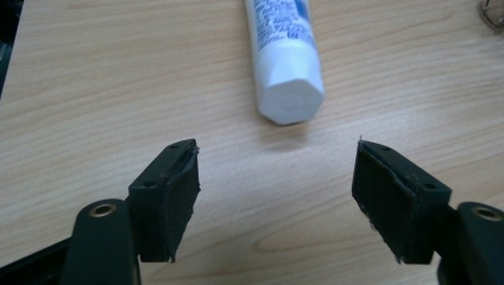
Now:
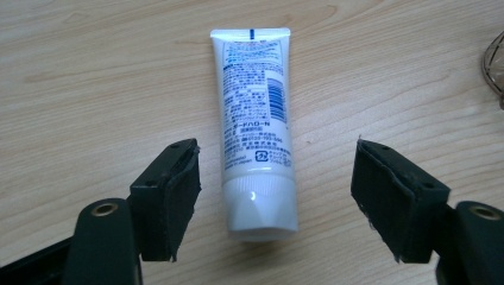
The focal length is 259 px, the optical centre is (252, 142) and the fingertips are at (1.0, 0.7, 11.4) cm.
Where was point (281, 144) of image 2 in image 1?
[308, 32]
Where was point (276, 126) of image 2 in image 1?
[303, 21]
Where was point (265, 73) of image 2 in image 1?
out of view
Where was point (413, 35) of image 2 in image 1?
out of view
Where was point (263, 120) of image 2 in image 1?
[292, 16]
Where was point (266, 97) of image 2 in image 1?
[294, 5]
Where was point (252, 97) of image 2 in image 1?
[281, 4]
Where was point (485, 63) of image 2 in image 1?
[482, 6]
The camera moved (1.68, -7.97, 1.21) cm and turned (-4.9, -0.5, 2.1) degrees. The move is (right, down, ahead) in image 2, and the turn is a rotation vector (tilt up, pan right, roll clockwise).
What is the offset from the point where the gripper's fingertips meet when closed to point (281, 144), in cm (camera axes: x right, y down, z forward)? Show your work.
In image 1: (308, 32)
Lens distortion: small
With the camera's turn undone = (308, 32) rotated by (4.9, 0.5, -2.1) degrees = (308, 2)
Shift in y = 2 - 144 = -142 px
Pixels from centre = 2 - 142 = -140 px
Depth = (focal length * move down - pixels from centre * move ahead) / shift = (259 * (-7.97) - (-140) * 1.21) / (-142) = (-2064.23 - (-169.4)) / (-142) = -1894.83 / (-142) = 13.3 cm
Right of the camera = (x - centre x) * depth / focal length = (281 - 252) * 13.3 / 259 = 1.5 cm
Down from the camera = (y - centre y) * depth / focal length = (144 - 142) * 13.3 / 259 = 0.1 cm
Offset = (right, down, depth) - fingertips = (1.5, 0.1, 13.3) - (1.0, 0.7, 11.4) = (0.5, -0.6, 1.9) cm
Between the fingers? no
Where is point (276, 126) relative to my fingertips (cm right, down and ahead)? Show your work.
In image 1: (303, 21)
Lens distortion: small
With the camera's turn undone = (303, 21) rotated by (4.9, 0.5, -2.1) degrees = (303, -9)
Shift in y = -9 - 126 = -135 px
Pixels from centre = -9 - 142 = -151 px
Depth = (focal length * move down - pixels from centre * move ahead) / shift = (259 * (-7.97) - (-151) * 1.21) / (-135) = (-2064.23 - (-182.71)) / (-135) = -1881.52 / (-135) = 13.9 cm
Right of the camera = (x - centre x) * depth / focal length = (276 - 252) * 13.9 / 259 = 1.3 cm
Down from the camera = (y - centre y) * depth / focal length = (126 - 142) * 13.9 / 259 = -0.9 cm
Offset = (right, down, depth) - fingertips = (1.3, -0.9, 13.9) - (1.0, 0.7, 11.4) = (0.3, -1.6, 2.5) cm
Between the fingers? no
